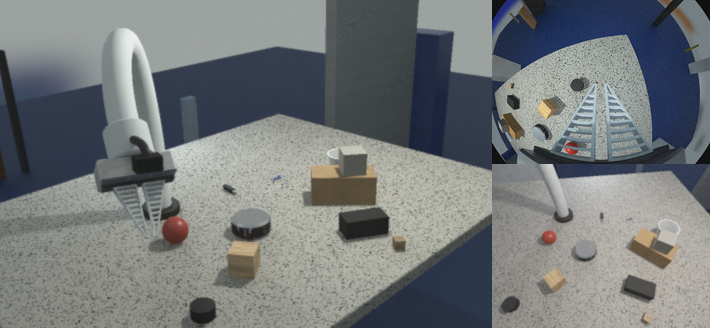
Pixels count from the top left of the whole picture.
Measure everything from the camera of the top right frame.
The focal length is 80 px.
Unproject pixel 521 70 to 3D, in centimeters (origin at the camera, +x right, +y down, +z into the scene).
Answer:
(-41.3, -5.8, 25.0)

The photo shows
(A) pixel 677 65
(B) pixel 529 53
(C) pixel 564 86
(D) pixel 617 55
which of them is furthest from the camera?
(A) pixel 677 65

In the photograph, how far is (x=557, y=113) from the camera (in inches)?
9.95

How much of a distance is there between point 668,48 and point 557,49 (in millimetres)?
2294

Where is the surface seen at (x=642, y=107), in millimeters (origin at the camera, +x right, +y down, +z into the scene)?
(174, 107, 279)

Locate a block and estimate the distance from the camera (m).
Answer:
(547, 108), 0.205 m

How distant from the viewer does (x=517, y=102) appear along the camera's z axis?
22.1cm

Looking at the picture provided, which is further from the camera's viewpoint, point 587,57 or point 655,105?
point 655,105

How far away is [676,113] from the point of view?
42.86 inches

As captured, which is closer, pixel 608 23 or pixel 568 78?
pixel 568 78

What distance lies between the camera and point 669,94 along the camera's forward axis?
1.097m

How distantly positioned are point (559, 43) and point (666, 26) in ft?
9.442

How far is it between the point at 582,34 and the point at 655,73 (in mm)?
1371

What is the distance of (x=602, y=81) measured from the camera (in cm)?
27.6

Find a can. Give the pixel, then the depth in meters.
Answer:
[540,133], 0.204 meters

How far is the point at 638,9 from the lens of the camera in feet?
4.110

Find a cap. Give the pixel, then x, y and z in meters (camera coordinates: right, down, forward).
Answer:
[577,85], at (-0.078, 0.011, 0.246)

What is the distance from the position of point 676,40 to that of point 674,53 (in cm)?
72.8

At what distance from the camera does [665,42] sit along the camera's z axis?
1.200 metres

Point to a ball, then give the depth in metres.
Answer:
(570, 150), 0.191 metres

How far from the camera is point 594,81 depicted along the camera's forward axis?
0.898 ft
